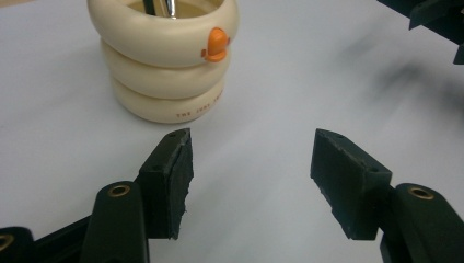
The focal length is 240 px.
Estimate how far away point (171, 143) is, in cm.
8.9
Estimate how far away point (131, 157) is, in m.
0.19
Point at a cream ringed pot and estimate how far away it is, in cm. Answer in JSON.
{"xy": [164, 42], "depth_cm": 14.1}
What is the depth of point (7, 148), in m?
0.17
